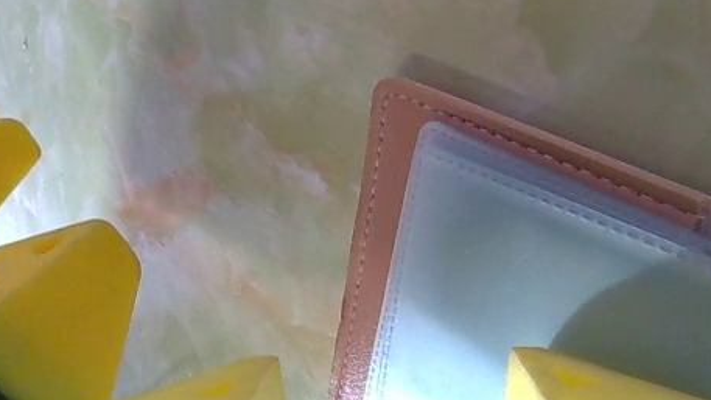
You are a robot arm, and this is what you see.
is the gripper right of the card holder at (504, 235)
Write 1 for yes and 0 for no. 0
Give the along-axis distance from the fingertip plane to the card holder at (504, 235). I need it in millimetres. around 12 mm
